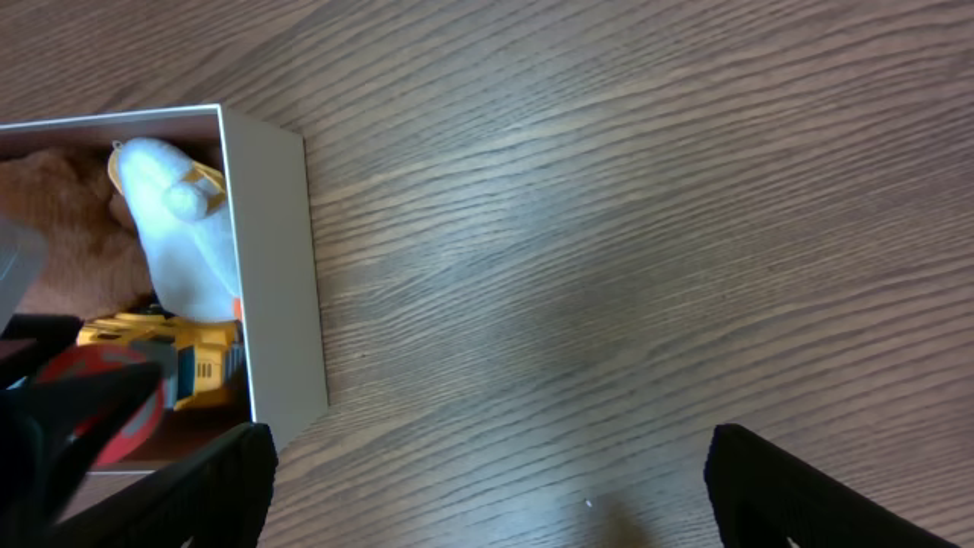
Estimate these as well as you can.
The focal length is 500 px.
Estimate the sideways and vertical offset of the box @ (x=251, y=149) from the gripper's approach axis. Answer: Move the gripper 5.0 in to the left and 0.8 in up.
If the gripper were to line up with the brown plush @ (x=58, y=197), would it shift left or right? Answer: That's left.
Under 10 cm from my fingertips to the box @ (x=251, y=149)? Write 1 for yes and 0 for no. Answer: 0
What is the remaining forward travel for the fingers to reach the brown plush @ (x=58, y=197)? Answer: Approximately 8.1 in.
